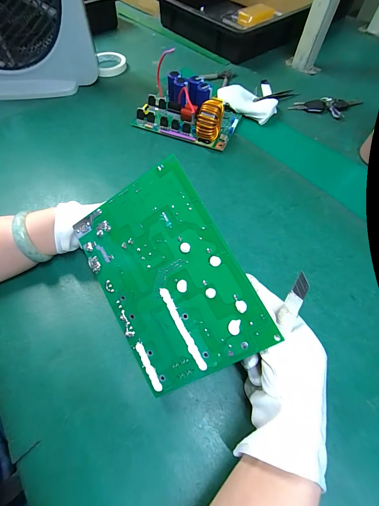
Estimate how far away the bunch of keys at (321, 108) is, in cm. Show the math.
Edge pixels: (288, 108), (362, 102)
True span ≈ 16.2 cm
Span in pixels = √((362 - 288)² + (108 - 102)²) = 74 px
Focal length ≈ 250 px
Depth = focal length · true span / span in pixels = 250 · 16.2 / 74 = 54.7 cm
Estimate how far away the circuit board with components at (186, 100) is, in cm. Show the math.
Edge pixels: (148, 94), (234, 133)
True span ≈ 18.7 cm
Span in pixels = √((234 - 148)² + (133 - 94)²) = 94 px
Depth = focal length · true span / span in pixels = 250 · 18.7 / 94 = 49.7 cm
